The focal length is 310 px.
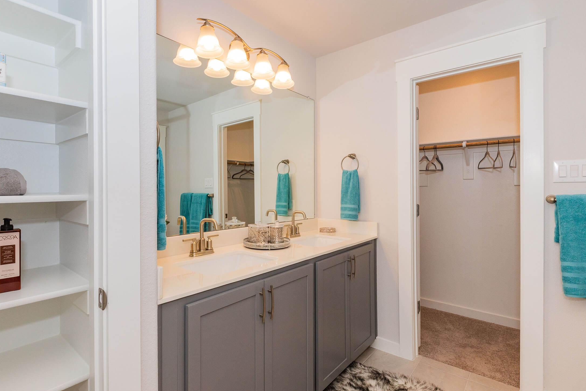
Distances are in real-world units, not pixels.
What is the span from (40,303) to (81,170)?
57 centimetres

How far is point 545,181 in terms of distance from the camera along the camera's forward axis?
1801mm

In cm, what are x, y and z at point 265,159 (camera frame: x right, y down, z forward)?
(-20, -26, 226)

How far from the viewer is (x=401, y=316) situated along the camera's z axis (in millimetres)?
2329

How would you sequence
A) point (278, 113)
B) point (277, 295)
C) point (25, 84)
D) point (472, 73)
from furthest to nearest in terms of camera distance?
point (472, 73), point (278, 113), point (277, 295), point (25, 84)

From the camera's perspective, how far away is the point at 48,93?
118cm

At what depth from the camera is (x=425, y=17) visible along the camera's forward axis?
2.16m

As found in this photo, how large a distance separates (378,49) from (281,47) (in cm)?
75

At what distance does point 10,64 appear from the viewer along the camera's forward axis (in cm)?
109

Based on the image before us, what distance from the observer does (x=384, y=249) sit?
2.42 metres

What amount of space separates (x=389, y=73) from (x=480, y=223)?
1657 millimetres

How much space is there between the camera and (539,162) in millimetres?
1804

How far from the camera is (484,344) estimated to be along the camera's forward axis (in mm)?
2489

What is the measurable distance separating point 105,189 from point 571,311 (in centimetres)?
235

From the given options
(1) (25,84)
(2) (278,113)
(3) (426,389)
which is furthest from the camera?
(2) (278,113)

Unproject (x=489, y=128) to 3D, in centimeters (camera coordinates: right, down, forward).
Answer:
(171, -58, 276)

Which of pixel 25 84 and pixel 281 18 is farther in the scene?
pixel 281 18

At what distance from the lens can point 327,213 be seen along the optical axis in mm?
2712

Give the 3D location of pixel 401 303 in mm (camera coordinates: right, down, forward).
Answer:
(802, 799, 2332)

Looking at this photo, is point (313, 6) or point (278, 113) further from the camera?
point (278, 113)

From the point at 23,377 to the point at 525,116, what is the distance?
8.49 feet

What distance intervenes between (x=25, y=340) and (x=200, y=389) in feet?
2.26

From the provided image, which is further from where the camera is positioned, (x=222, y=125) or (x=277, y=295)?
(x=222, y=125)
